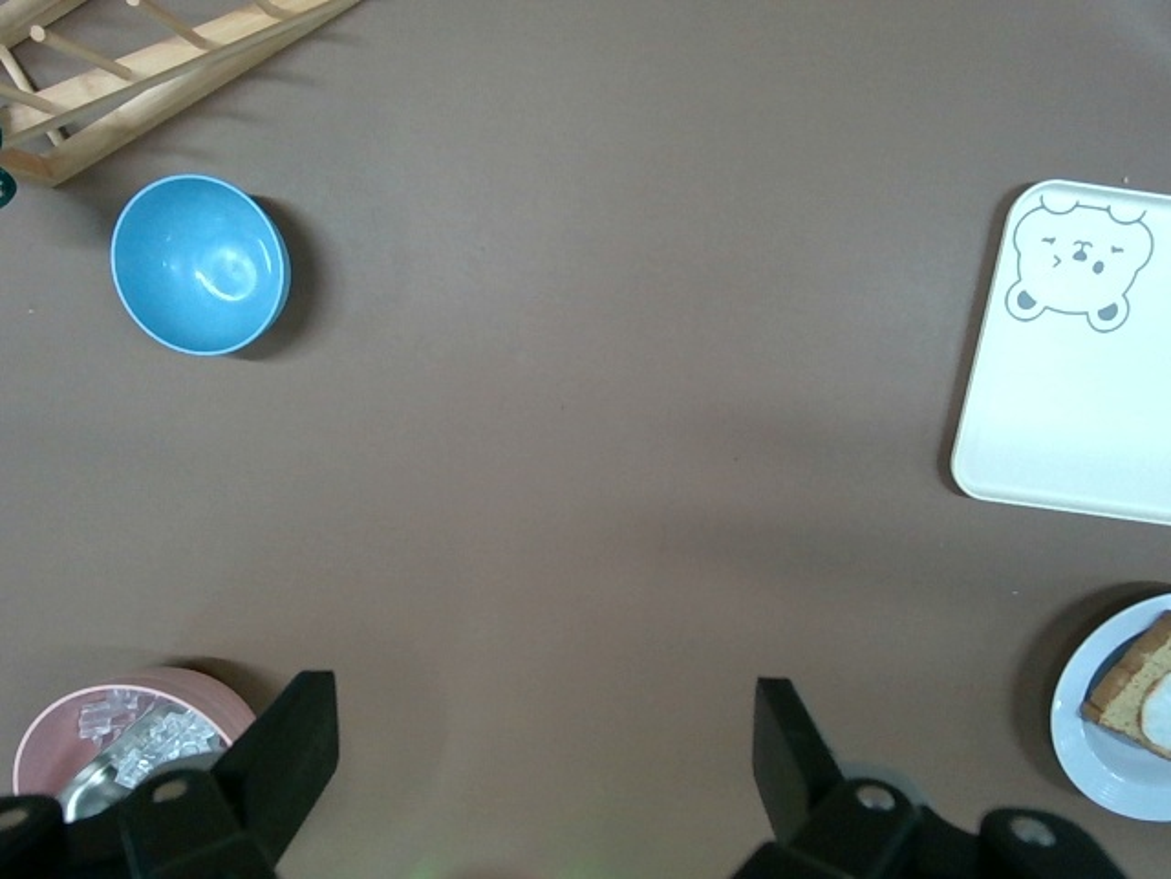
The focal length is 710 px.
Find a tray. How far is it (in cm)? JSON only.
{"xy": [1067, 403], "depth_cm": 60.1}
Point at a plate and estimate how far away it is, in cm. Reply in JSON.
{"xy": [1111, 770], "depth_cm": 63.6}
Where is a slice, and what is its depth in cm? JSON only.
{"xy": [1128, 704], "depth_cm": 60.5}
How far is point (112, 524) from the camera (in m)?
0.634
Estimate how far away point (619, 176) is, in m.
0.576
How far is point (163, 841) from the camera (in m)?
0.092
